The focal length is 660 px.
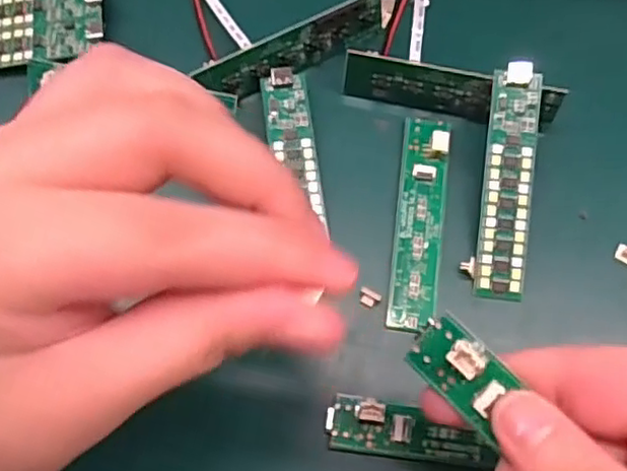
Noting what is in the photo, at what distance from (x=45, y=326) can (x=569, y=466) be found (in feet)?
0.374

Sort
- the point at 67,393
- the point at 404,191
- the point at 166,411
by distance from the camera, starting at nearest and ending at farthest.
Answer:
the point at 67,393
the point at 166,411
the point at 404,191

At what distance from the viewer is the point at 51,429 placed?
5.22 inches

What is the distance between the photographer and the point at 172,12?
280 mm

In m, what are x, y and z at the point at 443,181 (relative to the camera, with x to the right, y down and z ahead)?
(0.050, -0.021, 0.253)

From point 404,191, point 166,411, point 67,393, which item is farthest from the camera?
point 404,191

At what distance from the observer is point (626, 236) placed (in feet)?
0.820

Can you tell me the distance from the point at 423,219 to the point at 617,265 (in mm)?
74

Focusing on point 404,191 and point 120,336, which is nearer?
point 120,336

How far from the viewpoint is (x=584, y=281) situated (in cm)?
24.2

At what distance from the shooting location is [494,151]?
9.53 inches

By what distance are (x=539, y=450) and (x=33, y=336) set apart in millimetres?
111

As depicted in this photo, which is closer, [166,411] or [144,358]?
[144,358]

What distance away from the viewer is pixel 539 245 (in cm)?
24.8

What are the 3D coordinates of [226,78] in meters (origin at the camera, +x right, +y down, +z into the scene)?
(-0.033, -0.060, 0.252)

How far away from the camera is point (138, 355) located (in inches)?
5.22

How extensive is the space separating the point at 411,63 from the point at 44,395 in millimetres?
181

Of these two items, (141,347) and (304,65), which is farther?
(304,65)

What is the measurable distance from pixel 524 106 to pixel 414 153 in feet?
0.143

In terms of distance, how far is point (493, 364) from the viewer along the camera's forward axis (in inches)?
6.66

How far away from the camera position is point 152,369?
0.133 metres

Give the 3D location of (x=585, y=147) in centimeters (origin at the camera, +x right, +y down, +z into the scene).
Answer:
(11.0, -3.5, 26.5)
